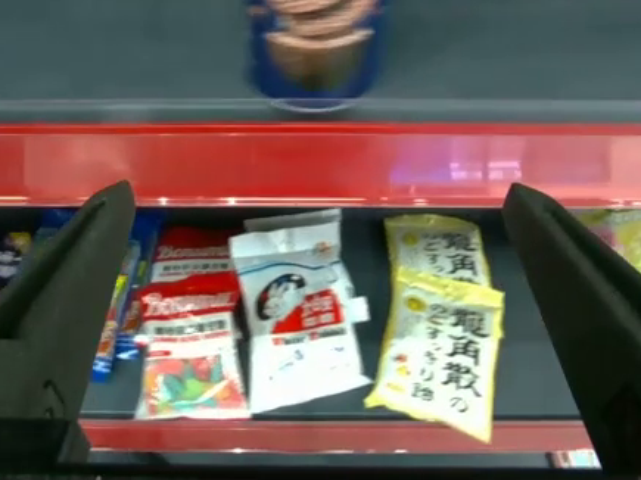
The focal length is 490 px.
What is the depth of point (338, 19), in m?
0.196
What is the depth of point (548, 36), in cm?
27.6
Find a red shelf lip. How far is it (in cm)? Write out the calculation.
Location: (195, 164)
Opposite edges: (281, 122), (281, 203)
Apparent size = 203 - 122 = 81 px
Physical size ≈ 3.9 cm
Distance from the camera = focal length · physical size / apparent size = 490 · 3.9 / 81 = 23.6 cm
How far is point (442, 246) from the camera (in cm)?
67.2
